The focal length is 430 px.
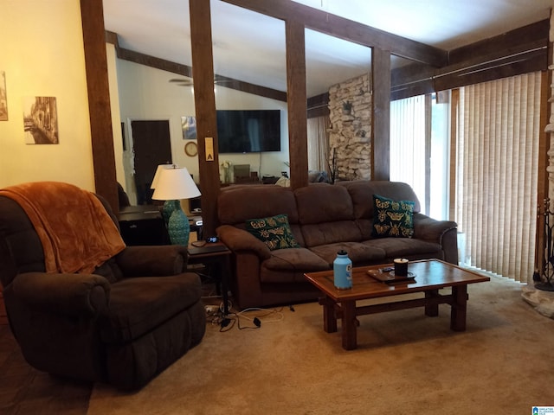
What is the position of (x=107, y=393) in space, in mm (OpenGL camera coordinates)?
(-912, -1005, -2299)

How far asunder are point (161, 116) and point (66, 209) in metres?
1.57

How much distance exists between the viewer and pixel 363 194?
4387mm

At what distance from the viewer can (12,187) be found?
8.54ft

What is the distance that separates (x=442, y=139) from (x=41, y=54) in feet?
13.0

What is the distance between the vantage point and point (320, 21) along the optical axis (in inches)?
169

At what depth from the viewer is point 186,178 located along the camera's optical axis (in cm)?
328

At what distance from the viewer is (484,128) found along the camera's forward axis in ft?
13.4

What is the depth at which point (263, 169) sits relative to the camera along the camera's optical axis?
4453 millimetres

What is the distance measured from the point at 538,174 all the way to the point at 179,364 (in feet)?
10.5

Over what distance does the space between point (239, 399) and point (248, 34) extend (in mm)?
3431

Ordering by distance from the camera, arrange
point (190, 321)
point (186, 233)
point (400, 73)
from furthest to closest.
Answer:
1. point (400, 73)
2. point (186, 233)
3. point (190, 321)

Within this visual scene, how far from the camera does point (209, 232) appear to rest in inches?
161

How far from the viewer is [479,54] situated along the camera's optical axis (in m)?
4.12

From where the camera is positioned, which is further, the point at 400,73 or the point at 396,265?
the point at 400,73

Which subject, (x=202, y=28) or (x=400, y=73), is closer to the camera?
(x=202, y=28)

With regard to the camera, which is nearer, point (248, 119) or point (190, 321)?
point (190, 321)

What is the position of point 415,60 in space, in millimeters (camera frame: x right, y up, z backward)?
(1501, 1605, -4637)

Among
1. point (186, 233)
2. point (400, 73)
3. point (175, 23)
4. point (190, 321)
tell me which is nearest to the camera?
point (190, 321)

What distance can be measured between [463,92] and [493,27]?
698 mm

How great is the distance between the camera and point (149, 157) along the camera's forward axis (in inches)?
157

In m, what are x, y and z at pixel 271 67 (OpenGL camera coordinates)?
(-0.06, 1.44, -4.40)

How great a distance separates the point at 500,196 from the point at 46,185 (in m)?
3.75
